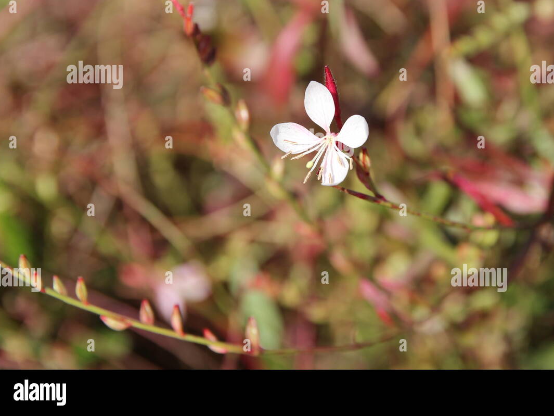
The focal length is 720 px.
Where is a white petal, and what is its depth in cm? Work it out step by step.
Pixel: (319, 105)
Edges: (312, 80), (327, 132)
Size in the image = sqrt((327 - 312)**2 + (132 - 80)**2) = 54 px
True size ~ 1.5 cm
Distance = focal length * true size / size in the image = 720 * 1.5 / 54 = 20.0 cm
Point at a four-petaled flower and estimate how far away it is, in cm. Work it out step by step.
Pixel: (326, 143)
Edges: (305, 91), (343, 179)
Size in the image = sqrt((343 - 305)**2 + (179 - 91)**2) = 96 px
True size ~ 2.7 cm
Distance = focal length * true size / size in the image = 720 * 2.7 / 96 = 20.3 cm
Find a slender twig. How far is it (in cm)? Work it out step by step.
Pixel: (426, 215)
Edges: (334, 186), (524, 228)
Size in the image = sqrt((524 - 334)**2 + (228 - 186)**2) = 195 px
True size ~ 5.4 cm
Distance = focal length * true size / size in the image = 720 * 5.4 / 195 = 19.9 cm
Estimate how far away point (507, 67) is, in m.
0.329
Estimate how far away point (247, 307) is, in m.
0.298
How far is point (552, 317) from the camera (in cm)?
29.6
